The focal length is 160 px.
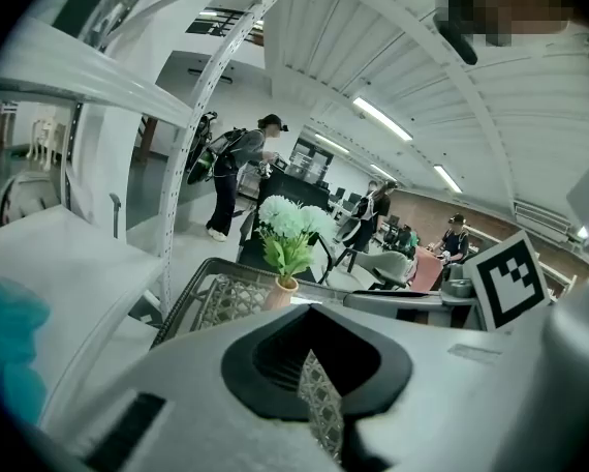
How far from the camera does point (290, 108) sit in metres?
3.349

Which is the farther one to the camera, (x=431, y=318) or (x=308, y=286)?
(x=308, y=286)

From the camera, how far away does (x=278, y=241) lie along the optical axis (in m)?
0.278

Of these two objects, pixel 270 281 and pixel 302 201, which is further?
pixel 302 201

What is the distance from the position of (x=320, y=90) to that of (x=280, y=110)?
1486 mm

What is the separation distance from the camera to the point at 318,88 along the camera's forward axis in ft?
7.220

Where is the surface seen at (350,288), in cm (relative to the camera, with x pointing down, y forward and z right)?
(38.1, 105.2, 40.1)

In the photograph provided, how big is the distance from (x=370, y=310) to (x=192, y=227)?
198.4cm

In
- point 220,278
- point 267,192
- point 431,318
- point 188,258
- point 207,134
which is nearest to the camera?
point 431,318

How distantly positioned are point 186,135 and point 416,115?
323.1 cm

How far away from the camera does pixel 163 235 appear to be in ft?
1.269

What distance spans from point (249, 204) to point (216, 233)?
6.378 ft

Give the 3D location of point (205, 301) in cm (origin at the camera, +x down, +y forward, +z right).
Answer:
(15.4, 32.9, -21.0)

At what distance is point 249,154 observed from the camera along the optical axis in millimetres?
1445

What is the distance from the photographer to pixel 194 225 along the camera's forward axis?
5.619 ft

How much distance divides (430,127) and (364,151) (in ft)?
8.386

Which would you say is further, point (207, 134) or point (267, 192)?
point (207, 134)

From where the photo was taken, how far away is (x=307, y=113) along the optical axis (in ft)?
11.423

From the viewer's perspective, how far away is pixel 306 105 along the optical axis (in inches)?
129.57

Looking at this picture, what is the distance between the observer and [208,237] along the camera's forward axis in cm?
168.0

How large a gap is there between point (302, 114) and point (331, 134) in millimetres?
1123

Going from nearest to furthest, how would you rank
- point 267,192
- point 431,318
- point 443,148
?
point 431,318 → point 267,192 → point 443,148

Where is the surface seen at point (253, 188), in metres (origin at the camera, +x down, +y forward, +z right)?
(-1.195, 3.829, -1.052)
